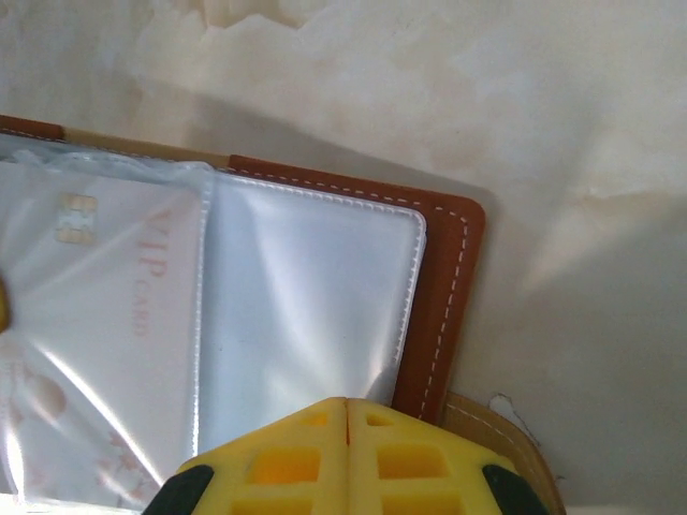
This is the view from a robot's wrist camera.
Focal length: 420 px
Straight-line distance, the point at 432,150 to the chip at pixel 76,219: 0.081 meters.
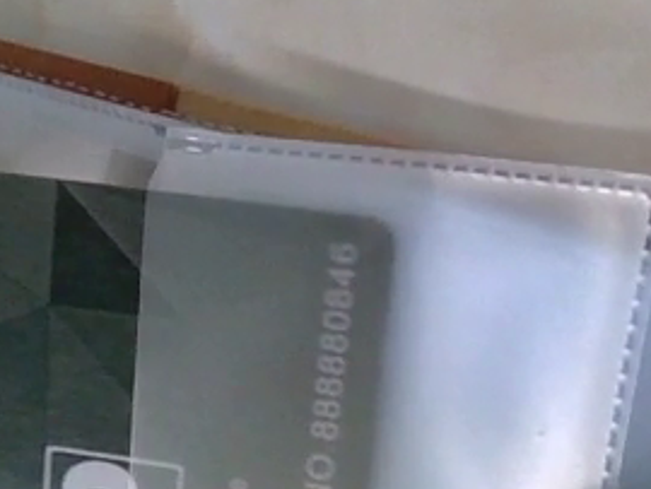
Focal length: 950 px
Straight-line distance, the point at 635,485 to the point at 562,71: 0.041 meters.
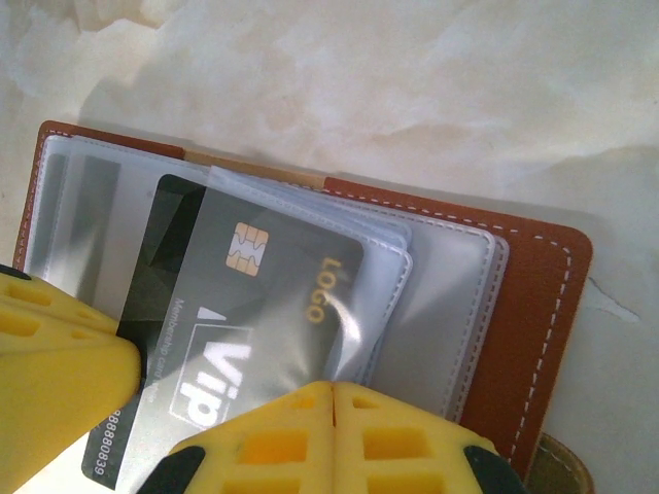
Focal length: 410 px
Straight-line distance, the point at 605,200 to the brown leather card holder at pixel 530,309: 0.027 meters.
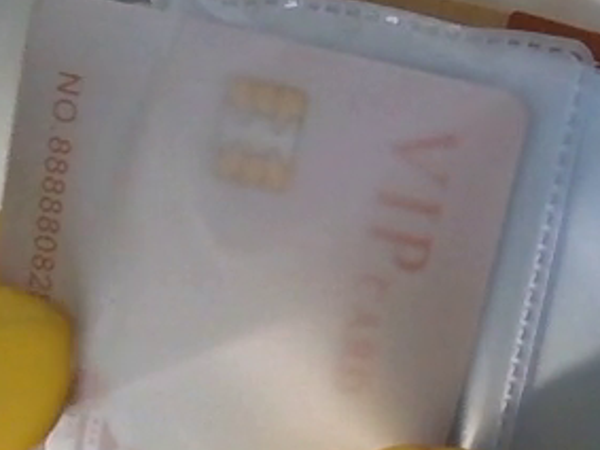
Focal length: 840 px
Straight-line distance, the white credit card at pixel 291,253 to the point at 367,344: 0.013 meters.
